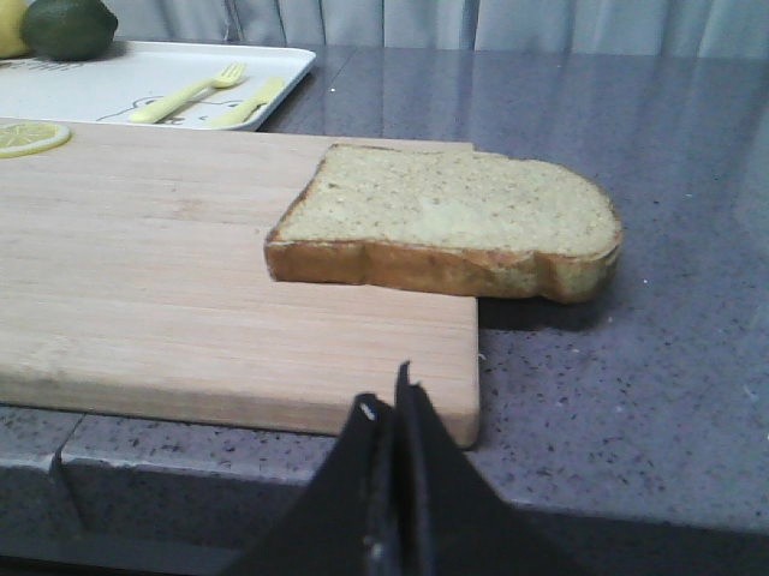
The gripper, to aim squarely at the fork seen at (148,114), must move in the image up.
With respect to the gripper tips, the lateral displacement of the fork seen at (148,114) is 17.8 centimetres left.
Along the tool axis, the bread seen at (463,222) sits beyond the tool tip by 14.5 centimetres.
